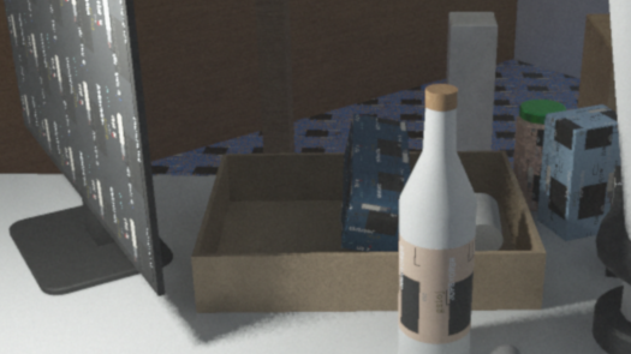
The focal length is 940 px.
the box at pixel column 374, row 184 distance to camera: 43.6 inches
closest between point column 559, row 191 and point column 89, row 337: point column 89, row 337
estimated 3D distance, the monitor at pixel column 78, row 94 to the box at pixel column 374, row 184: 14.2 inches
viewer distance to the monitor at pixel column 78, row 94: 43.1 inches
depth reading for point column 281, row 54: 107.1 inches
direct distance point column 621, row 25–point column 274, row 268: 18.1 inches
point column 621, row 25-point column 274, row 268 closer to camera: point column 621, row 25
measured depth of point column 478, row 139: 99.4 inches
